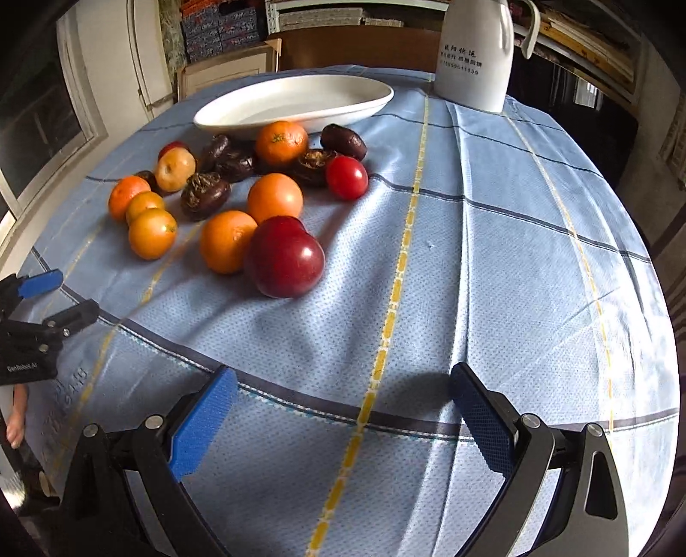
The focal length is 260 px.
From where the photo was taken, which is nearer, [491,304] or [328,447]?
[328,447]

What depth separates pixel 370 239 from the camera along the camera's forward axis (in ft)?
0.53

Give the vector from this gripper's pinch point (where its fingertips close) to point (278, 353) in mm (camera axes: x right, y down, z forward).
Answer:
(-33, -7, -8)

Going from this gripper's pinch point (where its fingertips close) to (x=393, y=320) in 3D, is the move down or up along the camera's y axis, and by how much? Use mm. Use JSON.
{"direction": "up", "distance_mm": 22}

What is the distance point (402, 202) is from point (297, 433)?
0.16m

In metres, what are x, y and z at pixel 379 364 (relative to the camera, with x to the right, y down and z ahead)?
(0.016, 0.033, 0.117)

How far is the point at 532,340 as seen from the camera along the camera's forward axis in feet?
0.39

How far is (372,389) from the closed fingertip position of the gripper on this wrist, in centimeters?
2.3

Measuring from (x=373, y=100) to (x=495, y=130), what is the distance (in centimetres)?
18.4

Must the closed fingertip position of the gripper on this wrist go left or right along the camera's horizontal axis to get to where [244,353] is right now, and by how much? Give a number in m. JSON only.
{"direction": "left", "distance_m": 0.051}

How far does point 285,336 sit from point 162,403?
76 mm

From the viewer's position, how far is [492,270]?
0.15 m

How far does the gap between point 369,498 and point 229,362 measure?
9.0cm

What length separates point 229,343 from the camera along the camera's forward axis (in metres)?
0.12

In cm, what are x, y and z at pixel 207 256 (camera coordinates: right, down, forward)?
(-7.7, -2.0, 13.3)

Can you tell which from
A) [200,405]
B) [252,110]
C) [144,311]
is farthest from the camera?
[252,110]

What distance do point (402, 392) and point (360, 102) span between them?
360 mm

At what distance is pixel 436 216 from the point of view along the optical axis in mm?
174

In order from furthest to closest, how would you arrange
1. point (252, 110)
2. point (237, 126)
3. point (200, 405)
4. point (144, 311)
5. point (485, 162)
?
point (252, 110) > point (485, 162) > point (237, 126) > point (144, 311) > point (200, 405)

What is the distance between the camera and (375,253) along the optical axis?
15.5 cm

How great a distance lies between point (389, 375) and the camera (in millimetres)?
114

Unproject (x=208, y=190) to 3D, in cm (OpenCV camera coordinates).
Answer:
(-10.1, -7.5, 16.8)

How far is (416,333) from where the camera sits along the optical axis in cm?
12.5

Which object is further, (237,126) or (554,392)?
(237,126)

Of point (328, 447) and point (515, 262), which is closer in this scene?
point (328, 447)

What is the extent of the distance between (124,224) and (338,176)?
21.7cm

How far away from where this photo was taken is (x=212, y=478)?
84mm
